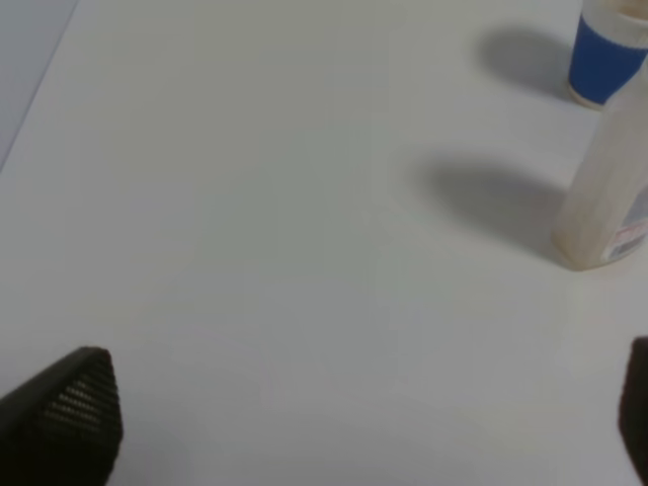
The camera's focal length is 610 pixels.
Question: How far away from the viewer does the bottle @ 608,203 sit? Give it in cm. Format: JSON
Answer: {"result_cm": 34.6}

Question: Distance between the bottle @ 608,203 and the point at 30,41 please
Give it in cm. Format: JSON
Answer: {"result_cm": 46.0}

Question: Depth to the point at 559,168, please. Give it in cm. Format: JSON
Answer: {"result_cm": 44.2}

Question: What is the distance between the camera and the point at 448,328? Give it in cm. Format: JSON
Answer: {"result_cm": 37.5}

Question: Need to know the nearer one: the point at 481,140 or the point at 377,341. Format: JSON
Answer: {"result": "point at 377,341"}

